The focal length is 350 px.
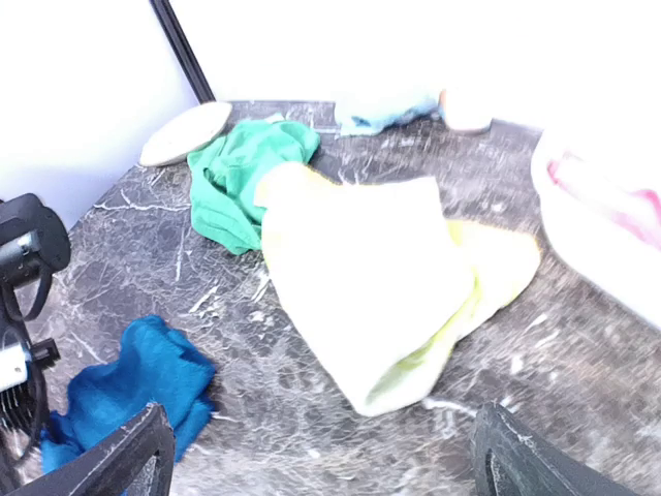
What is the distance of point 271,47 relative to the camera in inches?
22.56

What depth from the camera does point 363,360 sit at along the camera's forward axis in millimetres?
220

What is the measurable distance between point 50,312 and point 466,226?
56.1 cm

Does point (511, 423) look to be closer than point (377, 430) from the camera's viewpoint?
Yes

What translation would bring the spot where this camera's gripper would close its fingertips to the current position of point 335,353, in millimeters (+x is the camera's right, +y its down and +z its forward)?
(9, 21, 143)

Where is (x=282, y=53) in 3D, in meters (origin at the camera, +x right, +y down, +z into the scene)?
(-0.070, -0.353, 0.572)

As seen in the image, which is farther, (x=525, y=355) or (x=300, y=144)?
(x=300, y=144)

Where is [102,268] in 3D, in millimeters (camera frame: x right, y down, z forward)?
(-314, 28, 443)

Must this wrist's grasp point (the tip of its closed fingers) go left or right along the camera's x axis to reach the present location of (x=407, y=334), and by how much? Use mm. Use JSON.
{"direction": "right", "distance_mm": 56}

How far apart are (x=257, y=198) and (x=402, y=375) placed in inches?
9.64

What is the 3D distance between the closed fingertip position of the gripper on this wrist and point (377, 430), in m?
0.154

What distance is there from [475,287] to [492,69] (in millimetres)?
324

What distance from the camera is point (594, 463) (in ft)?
0.509

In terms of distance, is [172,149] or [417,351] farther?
[172,149]

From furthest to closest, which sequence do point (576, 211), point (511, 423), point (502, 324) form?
point (502, 324)
point (576, 211)
point (511, 423)

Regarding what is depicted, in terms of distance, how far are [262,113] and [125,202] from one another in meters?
0.289

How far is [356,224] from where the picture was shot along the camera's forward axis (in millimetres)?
275

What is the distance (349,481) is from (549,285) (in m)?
0.216

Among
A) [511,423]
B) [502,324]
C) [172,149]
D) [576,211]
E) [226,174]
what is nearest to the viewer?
[511,423]

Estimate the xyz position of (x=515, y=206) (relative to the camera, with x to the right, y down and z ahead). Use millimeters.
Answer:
(192, -42, 311)

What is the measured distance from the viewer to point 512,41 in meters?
0.349

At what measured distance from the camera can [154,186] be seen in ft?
1.787

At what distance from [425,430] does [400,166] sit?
28.4 cm

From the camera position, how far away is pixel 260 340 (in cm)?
29.9

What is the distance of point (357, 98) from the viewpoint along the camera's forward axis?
405mm

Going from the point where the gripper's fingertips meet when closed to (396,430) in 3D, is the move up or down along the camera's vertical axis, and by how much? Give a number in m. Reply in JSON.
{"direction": "down", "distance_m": 0.074}

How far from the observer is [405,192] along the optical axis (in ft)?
0.845
